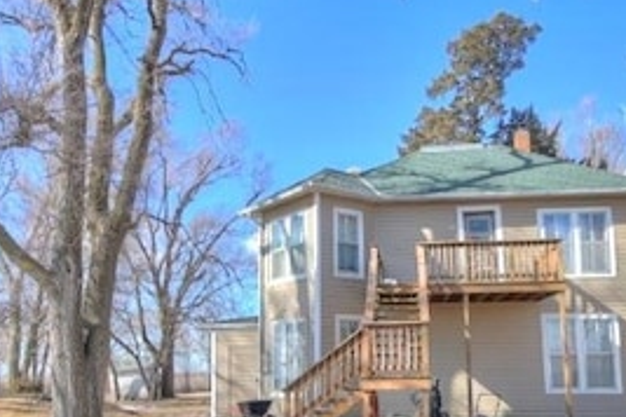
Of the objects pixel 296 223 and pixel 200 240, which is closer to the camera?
pixel 296 223

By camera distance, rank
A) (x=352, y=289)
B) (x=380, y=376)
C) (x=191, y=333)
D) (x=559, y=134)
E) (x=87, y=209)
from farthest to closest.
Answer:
1. (x=191, y=333)
2. (x=559, y=134)
3. (x=352, y=289)
4. (x=87, y=209)
5. (x=380, y=376)

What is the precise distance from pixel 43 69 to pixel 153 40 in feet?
9.97

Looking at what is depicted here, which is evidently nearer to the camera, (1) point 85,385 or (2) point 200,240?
(1) point 85,385

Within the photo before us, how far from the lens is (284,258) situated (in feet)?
63.7

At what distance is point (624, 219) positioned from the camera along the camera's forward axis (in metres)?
18.3

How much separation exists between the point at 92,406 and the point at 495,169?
11267 mm

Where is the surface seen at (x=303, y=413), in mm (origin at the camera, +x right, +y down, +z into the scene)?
(-153, 3378, 12718)

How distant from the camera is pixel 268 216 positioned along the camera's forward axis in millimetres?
20401

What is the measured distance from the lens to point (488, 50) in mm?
34712

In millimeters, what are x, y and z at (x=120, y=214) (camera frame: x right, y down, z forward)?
(-3766, 150, 15711)

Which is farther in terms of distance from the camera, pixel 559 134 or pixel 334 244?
pixel 559 134

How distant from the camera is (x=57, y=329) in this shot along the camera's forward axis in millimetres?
14625

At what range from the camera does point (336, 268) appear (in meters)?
18.4

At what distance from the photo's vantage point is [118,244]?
16.0m

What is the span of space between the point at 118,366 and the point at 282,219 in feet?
106

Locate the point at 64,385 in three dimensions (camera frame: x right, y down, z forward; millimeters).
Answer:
(-4606, 3305, 14576)

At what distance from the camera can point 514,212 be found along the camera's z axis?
61.2 ft

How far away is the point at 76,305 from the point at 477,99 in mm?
23715

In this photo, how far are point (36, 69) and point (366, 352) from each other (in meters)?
6.45

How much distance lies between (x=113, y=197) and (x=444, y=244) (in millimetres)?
6797

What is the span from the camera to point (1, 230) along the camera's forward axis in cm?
1360

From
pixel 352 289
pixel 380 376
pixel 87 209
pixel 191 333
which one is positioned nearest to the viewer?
pixel 380 376
